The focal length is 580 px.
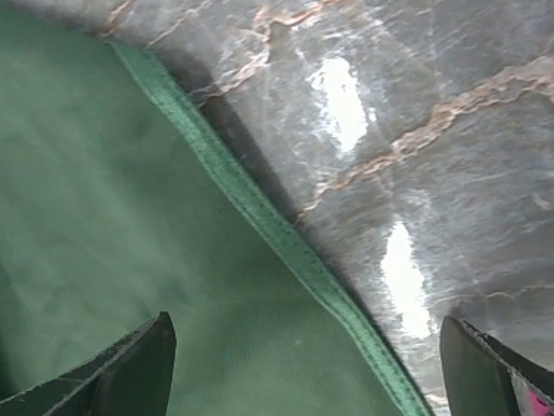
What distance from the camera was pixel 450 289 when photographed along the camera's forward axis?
0.144m

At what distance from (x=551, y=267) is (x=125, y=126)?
0.118 metres

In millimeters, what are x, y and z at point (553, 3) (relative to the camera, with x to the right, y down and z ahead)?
(55, -41, 114)

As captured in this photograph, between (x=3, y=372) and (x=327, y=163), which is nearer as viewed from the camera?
(x=327, y=163)

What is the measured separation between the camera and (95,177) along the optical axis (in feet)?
0.592

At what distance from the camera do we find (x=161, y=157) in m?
0.167

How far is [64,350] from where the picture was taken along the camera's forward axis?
221 millimetres

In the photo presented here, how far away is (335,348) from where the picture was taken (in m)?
0.166

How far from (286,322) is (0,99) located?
11.2cm

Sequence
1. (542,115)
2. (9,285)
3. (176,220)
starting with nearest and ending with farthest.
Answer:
(542,115)
(176,220)
(9,285)

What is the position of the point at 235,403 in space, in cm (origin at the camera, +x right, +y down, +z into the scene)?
(-1.4, 6.6, 19.2)

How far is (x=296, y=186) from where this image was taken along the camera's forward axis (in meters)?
0.154

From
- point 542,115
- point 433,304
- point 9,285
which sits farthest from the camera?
point 9,285

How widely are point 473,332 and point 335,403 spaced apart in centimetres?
6.3

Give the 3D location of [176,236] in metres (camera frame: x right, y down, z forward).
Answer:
(-0.030, 0.009, 0.178)

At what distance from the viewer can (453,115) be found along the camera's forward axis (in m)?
0.130

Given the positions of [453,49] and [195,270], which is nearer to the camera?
[453,49]

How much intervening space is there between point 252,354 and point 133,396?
70mm

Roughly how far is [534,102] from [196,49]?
8.4 centimetres

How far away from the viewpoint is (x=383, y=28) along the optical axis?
0.428 ft

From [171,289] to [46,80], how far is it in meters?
0.072

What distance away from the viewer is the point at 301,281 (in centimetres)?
16.3
